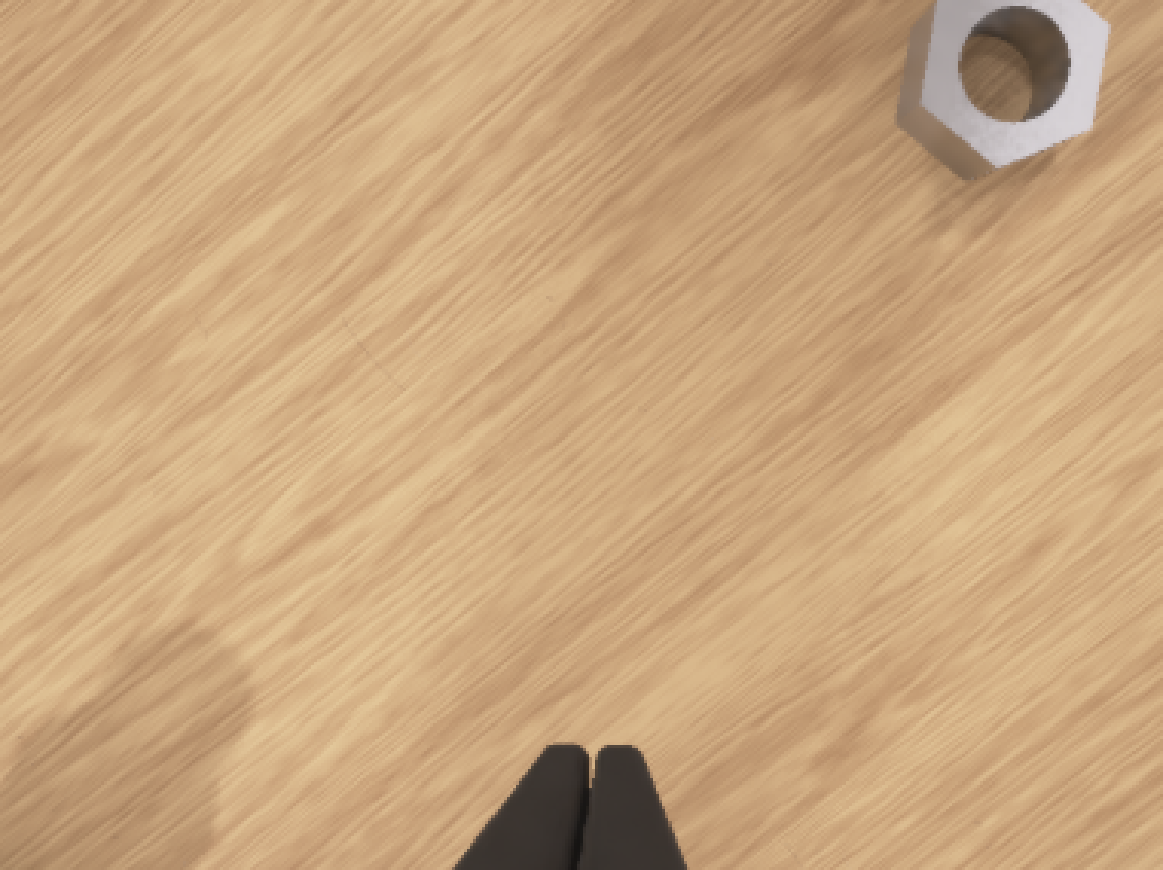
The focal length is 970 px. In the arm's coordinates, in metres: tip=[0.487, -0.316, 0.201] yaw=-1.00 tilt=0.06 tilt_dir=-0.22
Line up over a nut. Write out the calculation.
Nut: pixel (1045, 47)
Where the gripper would land: (608, 595)
Gap right in the image ≈ 0.100 m
Gap up in the image ≈ 0.131 m
Image right, in the arm's axes = (cos(yaw), sin(yaw)) = (cos(-1.00), sin(-1.00)) = (0.540, -0.841)
Image up, in the arm's axes = (-sin(yaw), cos(yaw)) = (0.841, 0.540)
Move = gap right · image right + gap up · image up = 0.100 · (0.540, -0.841) + 0.131 · (0.841, 0.540) = (0.164, -0.013) m
Target = tip + move = (0.487, -0.316) + (0.164, -0.013) = (0.651, -0.329) m
Length of the move = √(0.164² + (-0.013)²) = 0.165 m
Lined up already (within 0.02 m)? 0.165 ≥ 0.02, so no
